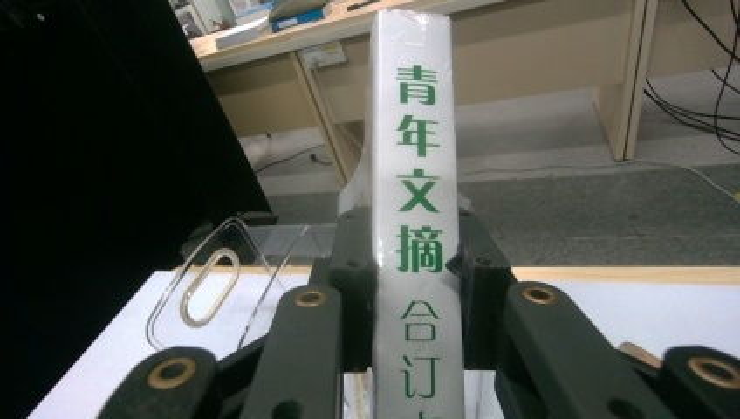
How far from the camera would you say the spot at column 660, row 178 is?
1.37 m

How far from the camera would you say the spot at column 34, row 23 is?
1.08 m

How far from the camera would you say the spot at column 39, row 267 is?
1.13 m

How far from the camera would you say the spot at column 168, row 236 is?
1.58 m

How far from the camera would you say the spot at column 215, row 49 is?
1.67 m

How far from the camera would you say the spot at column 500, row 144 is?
1.84 m

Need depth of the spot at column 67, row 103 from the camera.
1.20 m

